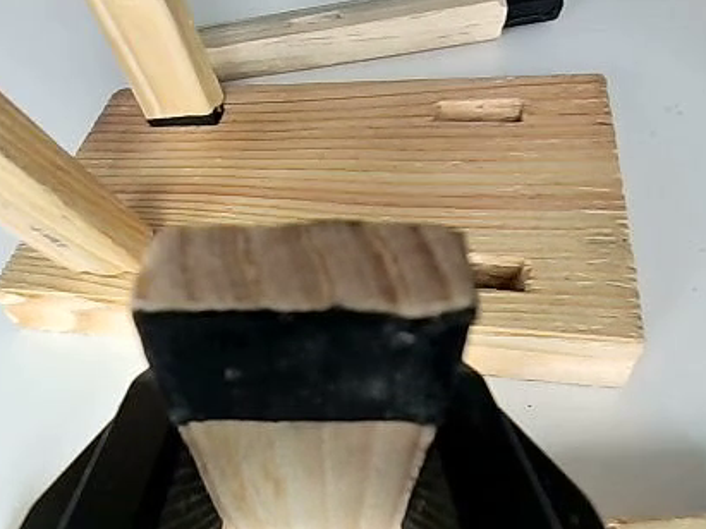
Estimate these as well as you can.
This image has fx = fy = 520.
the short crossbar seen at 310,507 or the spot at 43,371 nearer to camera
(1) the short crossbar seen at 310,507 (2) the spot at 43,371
1
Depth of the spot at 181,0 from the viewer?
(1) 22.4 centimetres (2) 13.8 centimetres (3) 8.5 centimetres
1
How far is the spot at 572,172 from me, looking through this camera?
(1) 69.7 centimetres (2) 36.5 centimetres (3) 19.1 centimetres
3
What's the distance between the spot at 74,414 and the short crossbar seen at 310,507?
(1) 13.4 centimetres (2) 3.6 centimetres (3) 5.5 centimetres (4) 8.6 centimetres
1
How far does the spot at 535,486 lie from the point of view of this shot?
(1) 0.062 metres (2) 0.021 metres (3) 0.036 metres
1
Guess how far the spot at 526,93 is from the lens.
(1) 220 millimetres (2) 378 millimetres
1
